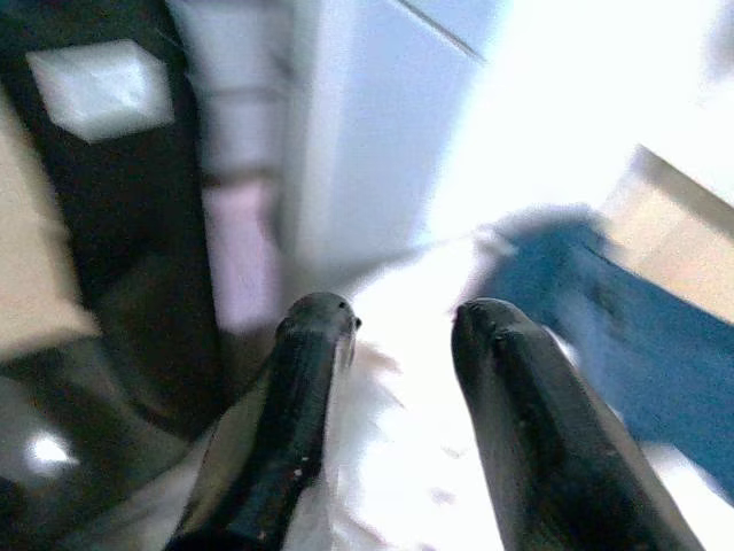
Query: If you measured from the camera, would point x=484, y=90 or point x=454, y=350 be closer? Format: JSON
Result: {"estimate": "point x=454, y=350"}
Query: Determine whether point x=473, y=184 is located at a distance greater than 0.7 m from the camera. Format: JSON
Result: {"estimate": false}
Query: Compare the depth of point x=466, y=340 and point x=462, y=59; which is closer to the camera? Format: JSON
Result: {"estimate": "point x=466, y=340"}
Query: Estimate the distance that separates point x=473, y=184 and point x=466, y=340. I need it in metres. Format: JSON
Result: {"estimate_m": 0.236}
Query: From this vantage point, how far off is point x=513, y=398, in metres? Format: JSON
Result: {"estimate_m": 0.067}
